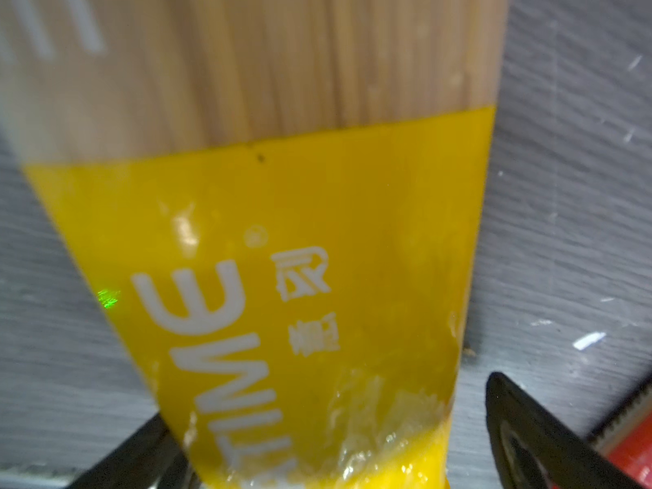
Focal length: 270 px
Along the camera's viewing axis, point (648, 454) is 101 millimeters out.
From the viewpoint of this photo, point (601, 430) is 117 millimeters away.
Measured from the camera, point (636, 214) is 69 millimeters away.
